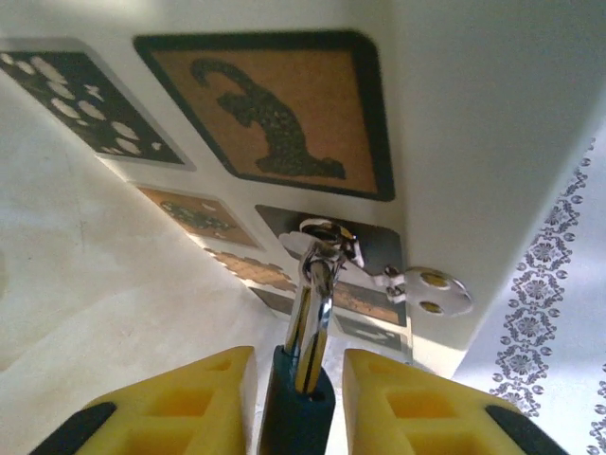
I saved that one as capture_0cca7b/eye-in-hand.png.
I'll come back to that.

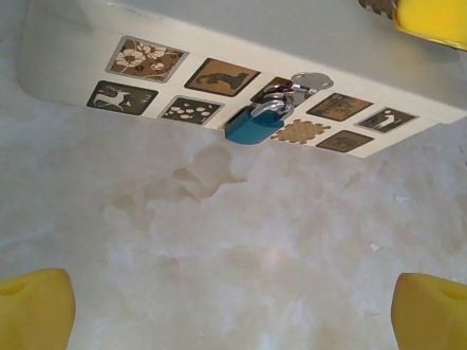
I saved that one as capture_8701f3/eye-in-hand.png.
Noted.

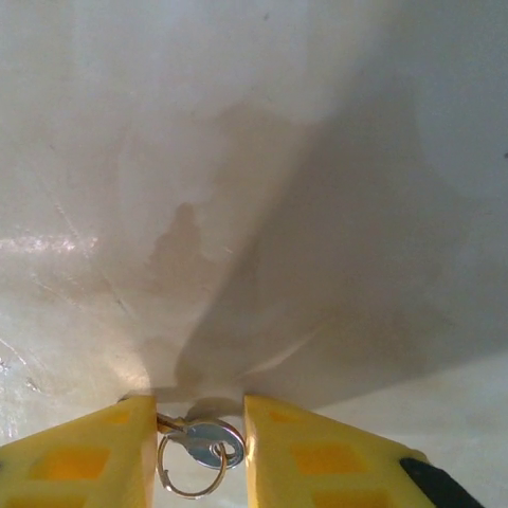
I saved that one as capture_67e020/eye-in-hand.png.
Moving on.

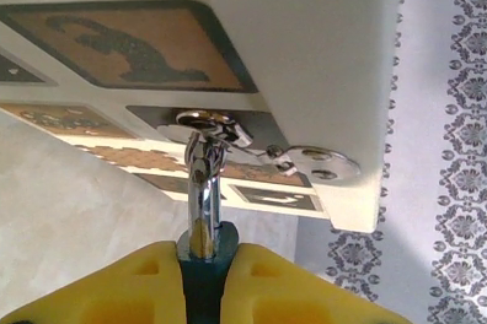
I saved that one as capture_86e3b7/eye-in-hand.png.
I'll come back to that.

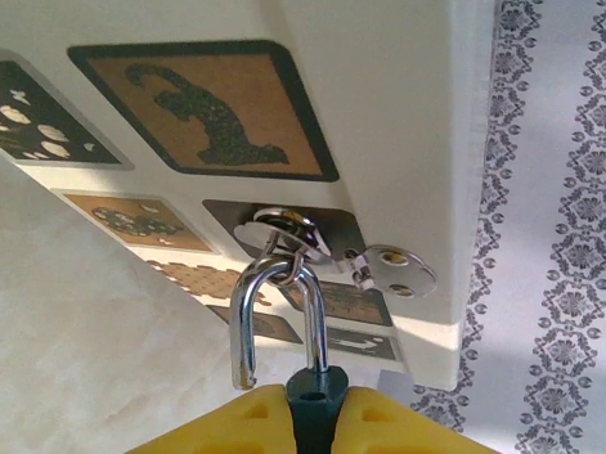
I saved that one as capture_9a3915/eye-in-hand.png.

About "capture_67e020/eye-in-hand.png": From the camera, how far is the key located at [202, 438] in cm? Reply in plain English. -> The key located at [202, 438] sits 9.3 centimetres from the camera.
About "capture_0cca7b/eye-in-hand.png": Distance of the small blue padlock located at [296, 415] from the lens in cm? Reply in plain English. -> In camera coordinates, the small blue padlock located at [296, 415] has a depth of 7.7 centimetres.
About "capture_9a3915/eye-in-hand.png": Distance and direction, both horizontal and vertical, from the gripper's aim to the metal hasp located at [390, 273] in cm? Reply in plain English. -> To point right at the metal hasp located at [390, 273], I need to shift 1.3 centimetres to the right and 2.7 centimetres up.
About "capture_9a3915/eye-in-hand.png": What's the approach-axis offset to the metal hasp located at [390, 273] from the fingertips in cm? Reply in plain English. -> The gripper's remaining advance to be level with the metal hasp located at [390, 273] is 0.6 centimetres.
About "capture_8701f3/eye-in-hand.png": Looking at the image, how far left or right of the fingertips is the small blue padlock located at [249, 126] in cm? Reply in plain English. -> The arm's lateral step to align the jaws with the small blue padlock located at [249, 126] is 0.9 centimetres to the right.
